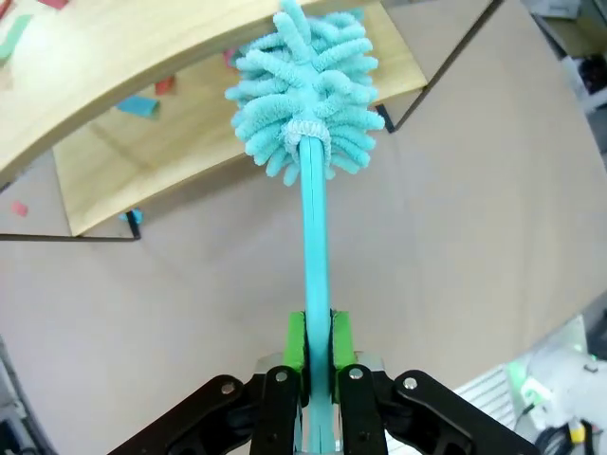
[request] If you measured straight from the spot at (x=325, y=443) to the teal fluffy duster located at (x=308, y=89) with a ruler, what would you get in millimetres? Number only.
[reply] 144
